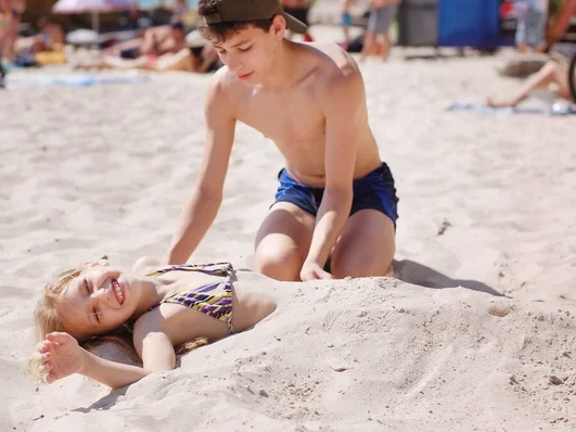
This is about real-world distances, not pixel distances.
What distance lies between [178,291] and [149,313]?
13 centimetres

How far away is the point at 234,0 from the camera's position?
2.64 m

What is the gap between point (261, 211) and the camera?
4.27 meters

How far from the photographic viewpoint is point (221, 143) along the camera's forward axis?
10.5ft

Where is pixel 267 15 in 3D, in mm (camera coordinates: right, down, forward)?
(-72, -698, 2732)

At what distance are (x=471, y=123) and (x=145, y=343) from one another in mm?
5102

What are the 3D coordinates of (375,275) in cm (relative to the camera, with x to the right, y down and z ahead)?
(34, 23, 307)

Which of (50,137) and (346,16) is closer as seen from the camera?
(50,137)

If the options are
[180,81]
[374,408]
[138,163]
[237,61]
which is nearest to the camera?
[374,408]

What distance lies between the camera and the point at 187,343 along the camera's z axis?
2480 millimetres

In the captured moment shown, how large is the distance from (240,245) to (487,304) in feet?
5.03

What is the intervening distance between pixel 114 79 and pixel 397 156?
225 inches

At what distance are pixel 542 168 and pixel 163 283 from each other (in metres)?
3.32

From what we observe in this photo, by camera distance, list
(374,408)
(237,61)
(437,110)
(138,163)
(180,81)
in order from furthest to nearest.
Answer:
(180,81) > (437,110) > (138,163) > (237,61) > (374,408)

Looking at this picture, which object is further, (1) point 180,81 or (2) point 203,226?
(1) point 180,81

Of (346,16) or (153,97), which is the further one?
(346,16)

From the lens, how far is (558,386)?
2.11 metres

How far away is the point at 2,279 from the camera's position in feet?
10.5

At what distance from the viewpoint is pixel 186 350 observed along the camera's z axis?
96.4 inches

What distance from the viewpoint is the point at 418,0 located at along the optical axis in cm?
1429

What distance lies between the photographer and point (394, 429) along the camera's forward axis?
6.13 feet

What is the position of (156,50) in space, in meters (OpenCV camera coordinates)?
(-2.24, -2.82, 13.35)

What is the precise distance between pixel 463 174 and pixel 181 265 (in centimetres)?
276
